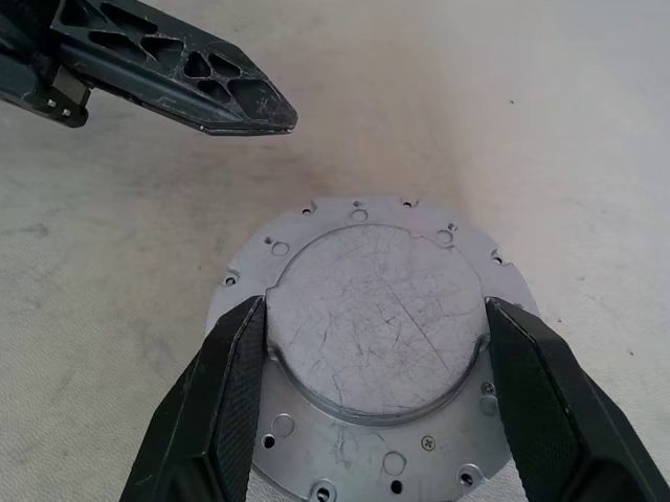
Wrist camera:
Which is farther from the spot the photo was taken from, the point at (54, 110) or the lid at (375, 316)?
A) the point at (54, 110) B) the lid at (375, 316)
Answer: A)
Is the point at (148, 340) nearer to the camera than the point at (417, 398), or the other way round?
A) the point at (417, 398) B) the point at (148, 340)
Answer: A)
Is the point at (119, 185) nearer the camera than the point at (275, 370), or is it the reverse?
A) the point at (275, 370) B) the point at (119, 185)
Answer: A)
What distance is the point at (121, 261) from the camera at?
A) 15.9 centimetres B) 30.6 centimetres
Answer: A)
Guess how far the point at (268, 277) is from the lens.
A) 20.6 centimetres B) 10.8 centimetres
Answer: B)
